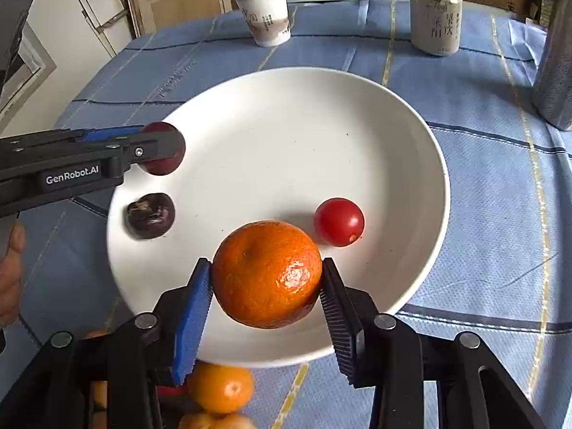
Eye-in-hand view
If the dark brown mangosteen-like fruit at [150, 215] tows the small red tomato at [339, 222] behind it, which way is the pair heading in the image, right or left?
[A] left [B] right
A
If the column index for the dark brown mangosteen-like fruit at [150, 215] were accidentally copied from the orange mandarin at [267, 273], would it be too large or too small, with columns numbered left to right?
[A] too small [B] too large
B
From the camera's view, a person staring at the dark red plum at [165, 166] hears 'look at the paper cup at [265, 13]'. Which way do they turn, right or left?
[A] left [B] right
B
To shift a zoomed-in viewing window from the dark red plum at [165, 166] over to the drink can at [436, 15], would the window move left or right?
[A] right [B] left
A
A laser rangefinder at the camera fires one pulse that strikes both the orange mandarin at [267, 273] and the dark red plum at [165, 166]. Does the reflection off the orange mandarin at [267, 273] come back later?
[A] no [B] yes
A
A robot must accept the correct claim about distance to the camera. Which does it accept: the paper cup at [265, 13] is nearer or the orange mandarin at [267, 273] is nearer?
[A] the orange mandarin is nearer [B] the paper cup is nearer
A
